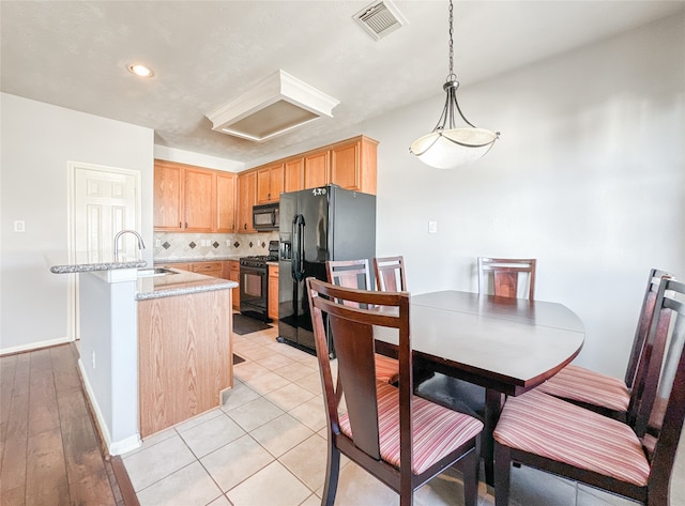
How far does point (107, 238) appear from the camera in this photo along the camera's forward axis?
3615mm

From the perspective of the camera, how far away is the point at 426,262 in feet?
10.2

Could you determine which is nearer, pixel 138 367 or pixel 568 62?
pixel 138 367

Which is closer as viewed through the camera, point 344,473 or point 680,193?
point 344,473

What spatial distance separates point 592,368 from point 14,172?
5634 millimetres

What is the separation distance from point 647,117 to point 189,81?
3.65 meters

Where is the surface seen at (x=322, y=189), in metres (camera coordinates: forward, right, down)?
(3.02, -0.20, -0.65)

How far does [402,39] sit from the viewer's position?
7.04 ft

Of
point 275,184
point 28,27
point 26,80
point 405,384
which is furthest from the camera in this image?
point 275,184

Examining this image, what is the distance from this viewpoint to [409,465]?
0.90 m

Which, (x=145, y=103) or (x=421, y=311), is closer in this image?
(x=421, y=311)

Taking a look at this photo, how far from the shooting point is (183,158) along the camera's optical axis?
191 inches

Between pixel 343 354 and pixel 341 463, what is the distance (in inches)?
37.8

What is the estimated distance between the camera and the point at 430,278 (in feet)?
10.1

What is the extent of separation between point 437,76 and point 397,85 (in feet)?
1.19

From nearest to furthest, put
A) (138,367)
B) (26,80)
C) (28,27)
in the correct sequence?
(138,367) → (28,27) → (26,80)

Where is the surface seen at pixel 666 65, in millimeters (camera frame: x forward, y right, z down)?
(1968, 2166, -1253)

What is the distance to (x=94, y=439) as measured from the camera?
68.3 inches

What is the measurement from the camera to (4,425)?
1.84 metres

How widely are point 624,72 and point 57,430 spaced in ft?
14.7

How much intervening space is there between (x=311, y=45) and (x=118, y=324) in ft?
7.47

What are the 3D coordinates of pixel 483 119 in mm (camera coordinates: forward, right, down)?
(2734, 1309, -1244)

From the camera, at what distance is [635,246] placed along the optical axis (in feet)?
6.79
